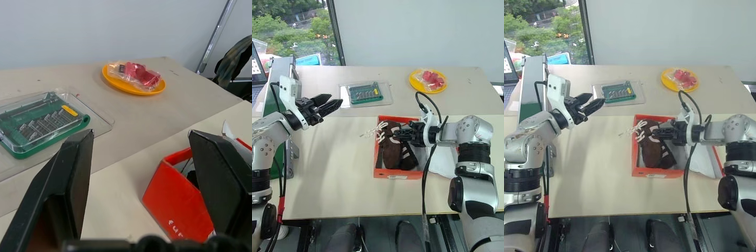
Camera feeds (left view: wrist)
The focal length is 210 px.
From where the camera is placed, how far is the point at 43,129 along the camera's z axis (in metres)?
0.33

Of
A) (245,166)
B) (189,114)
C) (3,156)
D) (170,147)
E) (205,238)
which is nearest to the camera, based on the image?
(245,166)

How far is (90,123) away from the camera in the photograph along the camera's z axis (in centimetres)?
40.5

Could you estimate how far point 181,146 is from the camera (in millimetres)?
414

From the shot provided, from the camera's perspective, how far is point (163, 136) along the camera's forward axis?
0.43 m

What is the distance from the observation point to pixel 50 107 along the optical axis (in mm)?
375

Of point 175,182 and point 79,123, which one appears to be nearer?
point 175,182

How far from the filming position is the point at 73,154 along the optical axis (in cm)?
7.2

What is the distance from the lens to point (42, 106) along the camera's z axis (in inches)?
14.75

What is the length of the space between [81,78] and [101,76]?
6.2cm

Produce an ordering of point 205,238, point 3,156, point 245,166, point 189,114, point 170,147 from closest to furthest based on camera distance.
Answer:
1. point 245,166
2. point 205,238
3. point 3,156
4. point 170,147
5. point 189,114

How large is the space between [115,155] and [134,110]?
0.16 metres

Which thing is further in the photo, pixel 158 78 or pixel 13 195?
pixel 158 78

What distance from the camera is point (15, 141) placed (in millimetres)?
299

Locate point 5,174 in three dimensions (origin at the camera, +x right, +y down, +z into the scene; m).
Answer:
(-0.166, 0.067, 0.279)

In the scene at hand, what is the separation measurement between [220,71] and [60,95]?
1.02m

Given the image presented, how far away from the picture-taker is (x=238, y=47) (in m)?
1.07

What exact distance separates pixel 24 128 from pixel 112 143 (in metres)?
0.15

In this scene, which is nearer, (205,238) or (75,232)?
(75,232)

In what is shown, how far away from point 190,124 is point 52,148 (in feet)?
1.05

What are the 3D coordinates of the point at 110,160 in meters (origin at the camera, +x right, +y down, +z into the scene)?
(-0.025, 0.058, 0.344)

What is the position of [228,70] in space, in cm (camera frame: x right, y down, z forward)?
(56.1, -30.7, 112.8)

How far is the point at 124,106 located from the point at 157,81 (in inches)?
6.49
